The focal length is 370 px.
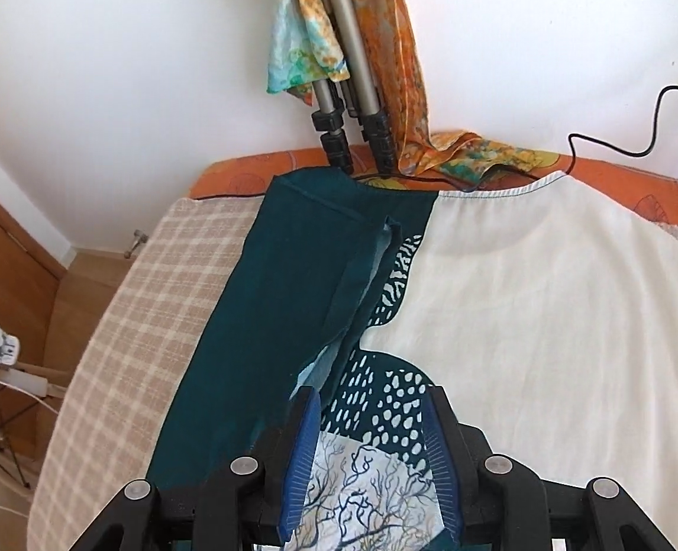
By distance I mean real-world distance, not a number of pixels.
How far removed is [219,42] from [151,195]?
44.9cm

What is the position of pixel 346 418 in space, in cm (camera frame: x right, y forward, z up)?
(0.4, 21.9, -9.0)

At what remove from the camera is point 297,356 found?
0.25m

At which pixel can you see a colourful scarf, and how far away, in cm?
(308,52), 25.9 cm

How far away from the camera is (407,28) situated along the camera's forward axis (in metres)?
0.24

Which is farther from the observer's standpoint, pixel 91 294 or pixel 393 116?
pixel 91 294

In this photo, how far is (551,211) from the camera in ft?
0.85

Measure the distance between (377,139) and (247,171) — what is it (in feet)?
0.70

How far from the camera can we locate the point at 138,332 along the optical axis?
0.35m

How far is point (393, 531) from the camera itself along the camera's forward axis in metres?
0.17

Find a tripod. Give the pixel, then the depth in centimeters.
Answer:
(342, 103), 31.4 centimeters

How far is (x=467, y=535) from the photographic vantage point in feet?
0.19

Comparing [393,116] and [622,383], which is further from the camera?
[393,116]

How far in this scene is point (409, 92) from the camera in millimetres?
278

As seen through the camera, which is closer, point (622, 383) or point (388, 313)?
point (622, 383)

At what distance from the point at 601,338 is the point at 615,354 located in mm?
15

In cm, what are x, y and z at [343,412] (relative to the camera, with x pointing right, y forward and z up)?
(0.2, 22.2, -8.7)

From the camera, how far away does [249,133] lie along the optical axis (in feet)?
1.49

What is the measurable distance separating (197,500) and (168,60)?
1.617 ft
